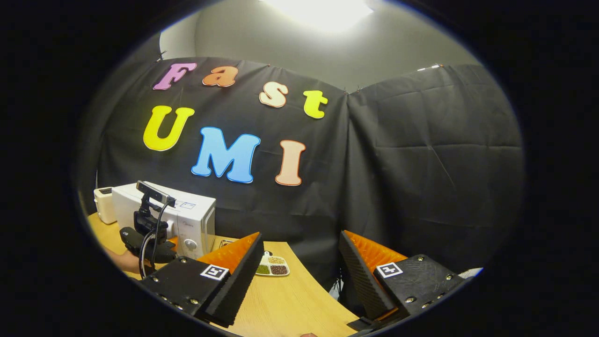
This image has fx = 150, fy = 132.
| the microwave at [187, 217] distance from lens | 13.2 in. |
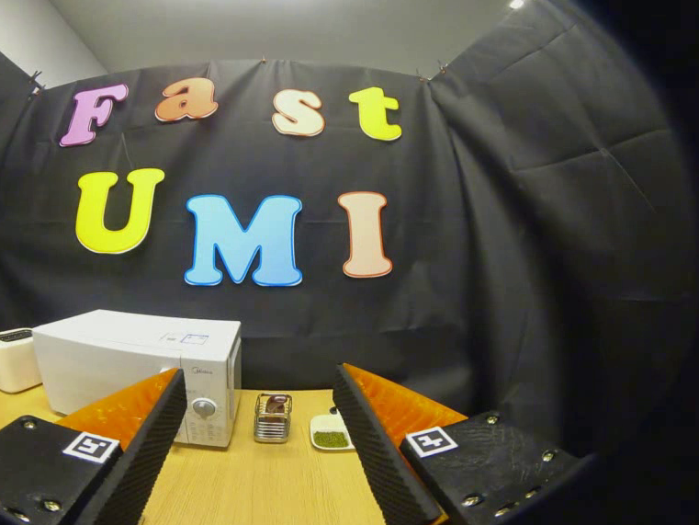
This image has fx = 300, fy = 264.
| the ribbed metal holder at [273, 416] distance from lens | 20.7 in. |
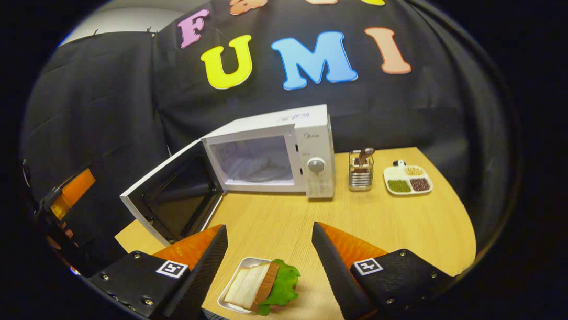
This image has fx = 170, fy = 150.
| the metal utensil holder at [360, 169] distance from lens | 19.8 in. |
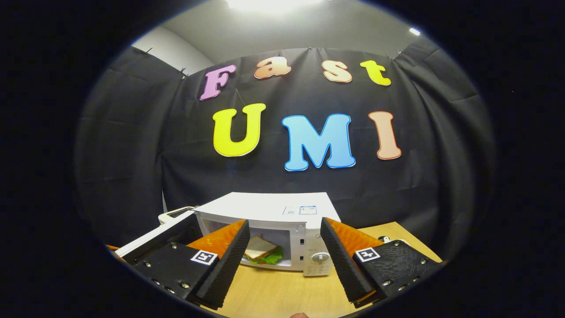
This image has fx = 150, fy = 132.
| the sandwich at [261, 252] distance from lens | 13.3 in. |
